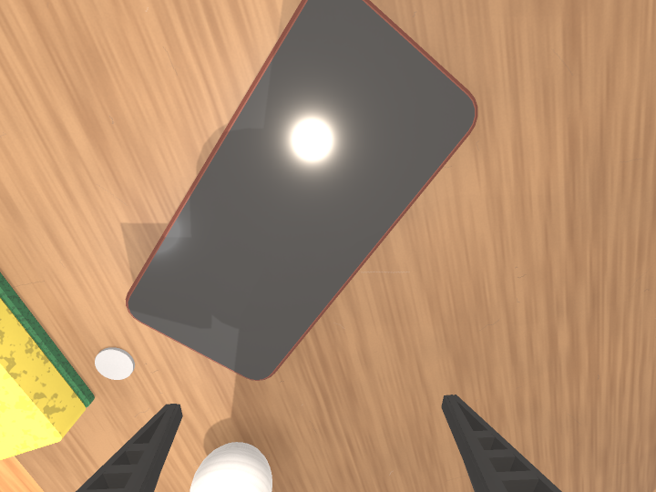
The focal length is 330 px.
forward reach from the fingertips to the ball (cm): 1.4
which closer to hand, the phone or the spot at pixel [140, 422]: phone
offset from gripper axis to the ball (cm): left 3.9; down 5.8
